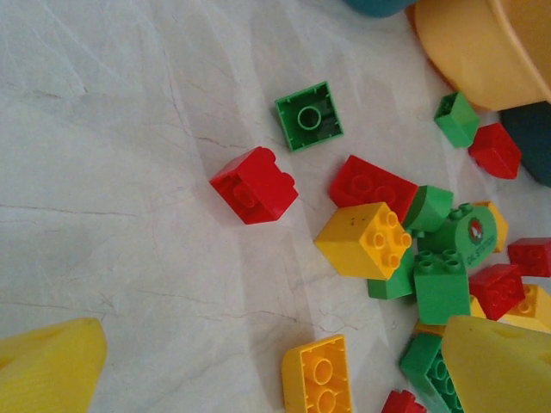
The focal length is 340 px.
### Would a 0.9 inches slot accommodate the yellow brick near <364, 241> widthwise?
No.

